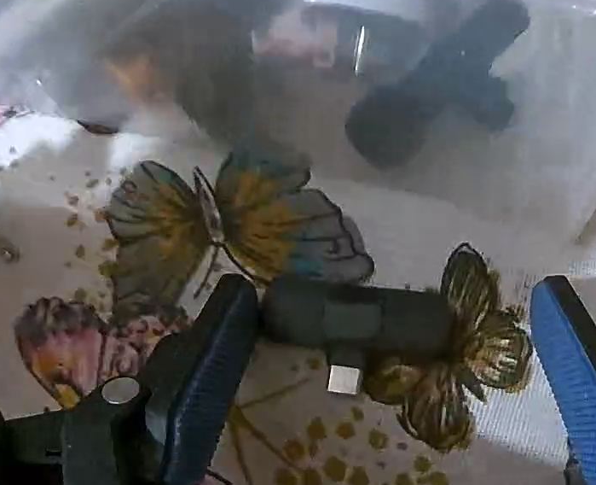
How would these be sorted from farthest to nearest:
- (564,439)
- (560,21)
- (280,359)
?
1. (280,359)
2. (564,439)
3. (560,21)

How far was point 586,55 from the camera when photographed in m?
0.073

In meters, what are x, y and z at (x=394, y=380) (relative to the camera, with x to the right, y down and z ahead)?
(0.021, 0.032, 0.117)

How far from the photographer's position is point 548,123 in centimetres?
9.2

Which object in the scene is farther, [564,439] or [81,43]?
[81,43]

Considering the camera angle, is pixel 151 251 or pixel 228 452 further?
pixel 151 251

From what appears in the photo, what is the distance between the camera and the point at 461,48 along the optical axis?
84 mm

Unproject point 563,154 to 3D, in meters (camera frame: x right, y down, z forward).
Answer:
(0.055, -0.017, 0.099)

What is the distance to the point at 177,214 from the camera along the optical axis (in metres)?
0.148

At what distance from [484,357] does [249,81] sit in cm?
8.4

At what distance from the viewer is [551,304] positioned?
0.099 metres

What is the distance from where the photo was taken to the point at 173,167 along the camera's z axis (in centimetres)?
15.5

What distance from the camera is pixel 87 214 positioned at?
15.4cm

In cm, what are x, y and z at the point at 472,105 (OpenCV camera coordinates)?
(3.4, -2.7, 9.7)

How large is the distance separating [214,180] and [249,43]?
0.053 metres

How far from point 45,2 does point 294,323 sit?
0.101 metres

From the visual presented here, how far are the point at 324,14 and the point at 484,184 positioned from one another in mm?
57

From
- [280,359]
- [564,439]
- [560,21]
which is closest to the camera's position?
[560,21]

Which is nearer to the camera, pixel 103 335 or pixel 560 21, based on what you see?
pixel 560 21

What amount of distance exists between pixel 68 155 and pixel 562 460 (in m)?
0.170

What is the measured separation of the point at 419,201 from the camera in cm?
13.5

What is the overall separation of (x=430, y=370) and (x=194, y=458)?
0.194 ft

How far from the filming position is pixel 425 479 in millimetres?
105
